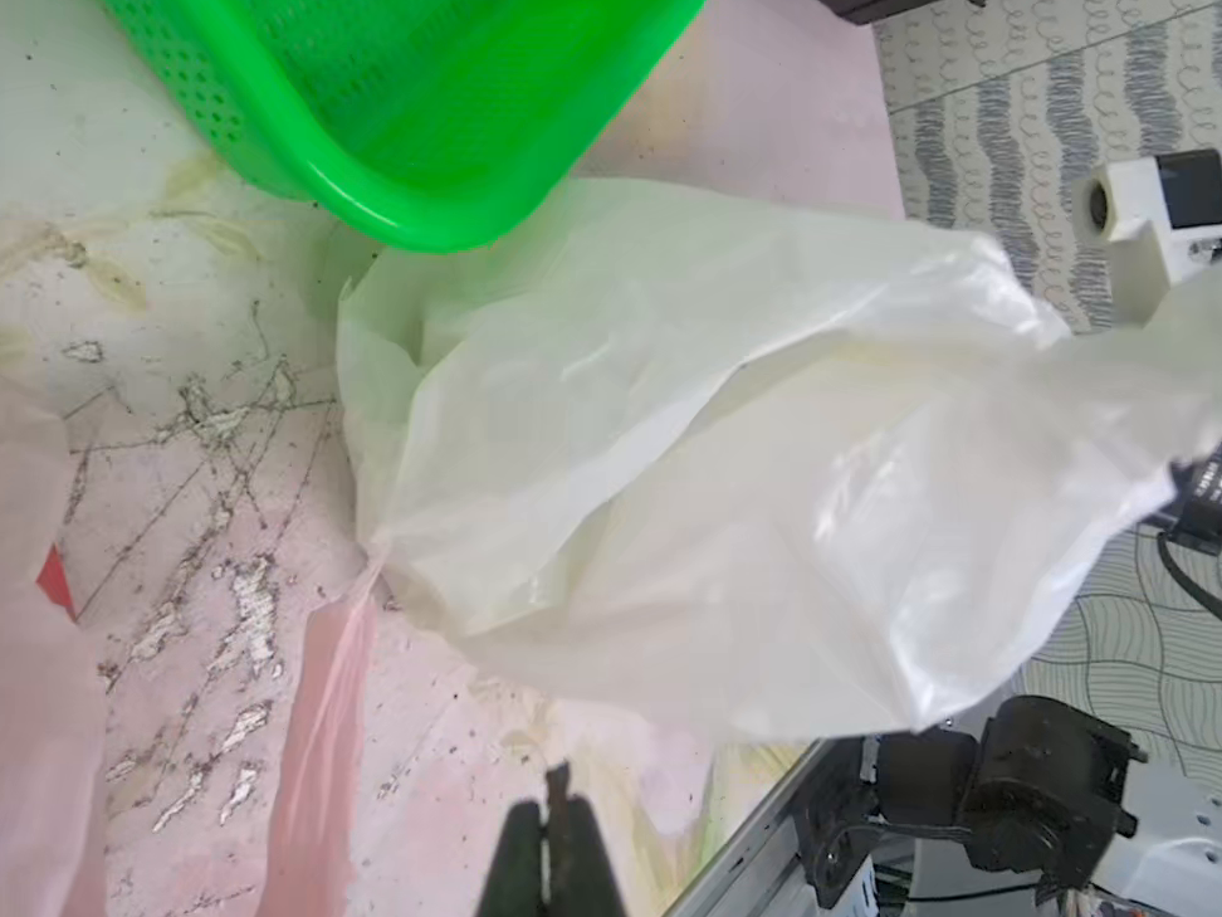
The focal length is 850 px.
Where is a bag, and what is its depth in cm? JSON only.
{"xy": [757, 472], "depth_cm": 23.5}
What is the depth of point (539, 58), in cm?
35.0
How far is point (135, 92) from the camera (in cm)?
28.6
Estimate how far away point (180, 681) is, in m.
0.278
